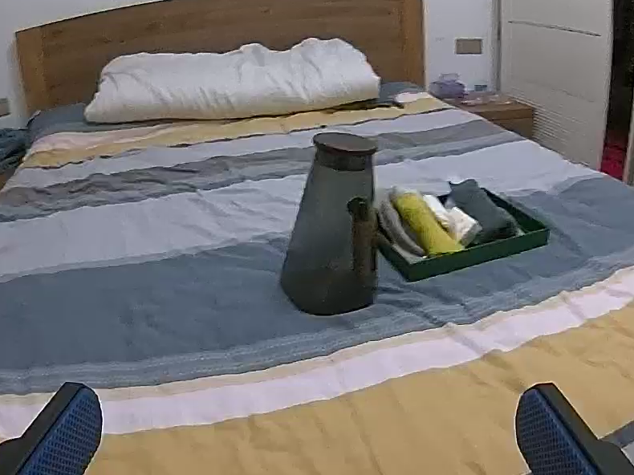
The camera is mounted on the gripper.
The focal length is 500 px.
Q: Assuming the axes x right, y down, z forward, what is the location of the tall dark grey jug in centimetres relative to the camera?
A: 2.1, 0.7, 64.0
